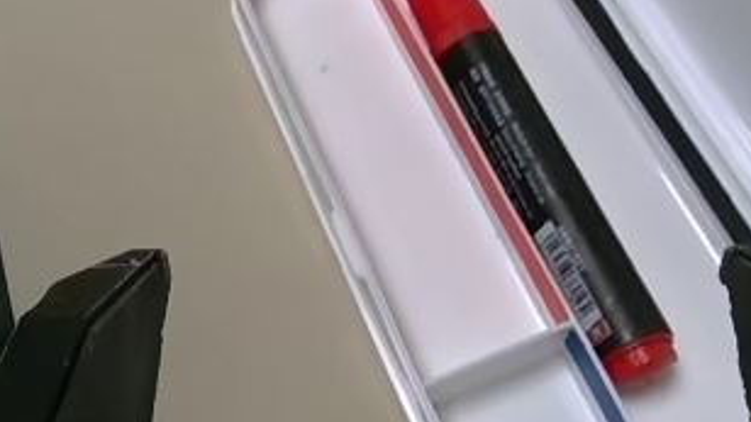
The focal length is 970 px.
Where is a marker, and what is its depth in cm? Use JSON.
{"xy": [613, 303], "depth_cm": 20.2}
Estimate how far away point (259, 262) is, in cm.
22.8
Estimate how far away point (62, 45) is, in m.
0.260
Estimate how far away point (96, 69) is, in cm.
25.5
